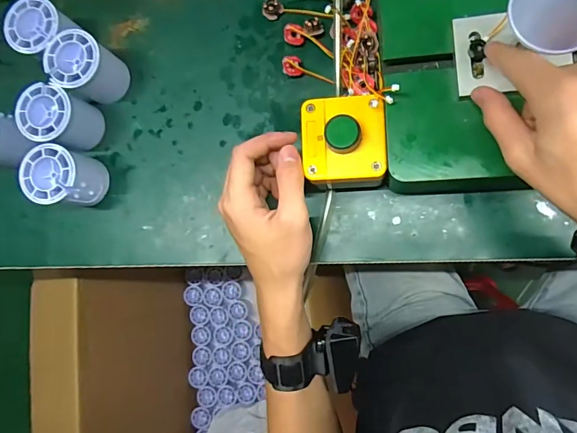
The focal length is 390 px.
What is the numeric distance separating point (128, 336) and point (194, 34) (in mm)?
728

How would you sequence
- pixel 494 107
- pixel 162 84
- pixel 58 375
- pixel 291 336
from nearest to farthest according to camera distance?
pixel 494 107, pixel 291 336, pixel 162 84, pixel 58 375

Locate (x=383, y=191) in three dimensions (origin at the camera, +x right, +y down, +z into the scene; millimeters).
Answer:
(90, -24, 365)

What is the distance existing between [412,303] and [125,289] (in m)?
0.667

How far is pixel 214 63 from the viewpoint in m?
0.408

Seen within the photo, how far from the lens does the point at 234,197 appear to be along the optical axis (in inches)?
12.43

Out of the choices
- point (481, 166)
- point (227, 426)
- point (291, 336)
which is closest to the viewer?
point (481, 166)

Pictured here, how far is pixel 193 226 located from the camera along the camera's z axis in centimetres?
40.3

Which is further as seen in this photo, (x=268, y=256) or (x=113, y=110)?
(x=113, y=110)

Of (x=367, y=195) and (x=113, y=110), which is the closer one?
(x=367, y=195)

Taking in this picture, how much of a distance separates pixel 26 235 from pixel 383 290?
43.4 cm

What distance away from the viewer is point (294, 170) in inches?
12.39

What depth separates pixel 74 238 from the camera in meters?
0.441

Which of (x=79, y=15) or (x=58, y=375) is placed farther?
(x=58, y=375)

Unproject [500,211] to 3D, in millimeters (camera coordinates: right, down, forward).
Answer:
(192, -5, 341)

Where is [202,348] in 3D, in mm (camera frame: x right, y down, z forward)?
(-240, 372, 1142)

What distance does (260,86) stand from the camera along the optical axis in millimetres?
398

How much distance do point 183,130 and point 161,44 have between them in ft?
0.312

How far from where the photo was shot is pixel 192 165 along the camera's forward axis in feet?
1.346

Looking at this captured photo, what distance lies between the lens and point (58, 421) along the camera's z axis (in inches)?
33.66

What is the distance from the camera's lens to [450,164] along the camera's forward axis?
0.289m

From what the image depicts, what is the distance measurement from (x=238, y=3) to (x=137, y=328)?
0.785 metres

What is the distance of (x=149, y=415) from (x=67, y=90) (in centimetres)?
80.1
